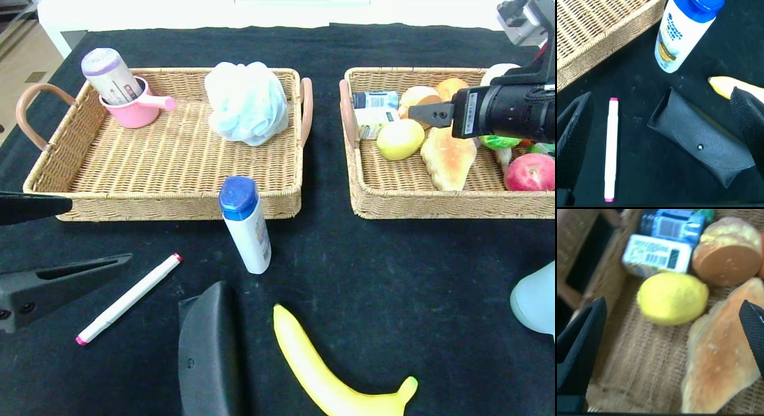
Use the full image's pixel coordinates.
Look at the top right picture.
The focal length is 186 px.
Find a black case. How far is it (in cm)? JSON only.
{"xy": [705, 138], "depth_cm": 27.1}
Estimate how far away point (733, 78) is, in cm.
33.3
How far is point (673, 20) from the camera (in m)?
0.205
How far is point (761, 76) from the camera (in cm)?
34.0
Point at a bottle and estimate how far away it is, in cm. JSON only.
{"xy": [682, 31], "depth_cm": 20.5}
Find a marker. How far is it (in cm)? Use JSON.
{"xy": [610, 148], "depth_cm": 28.1}
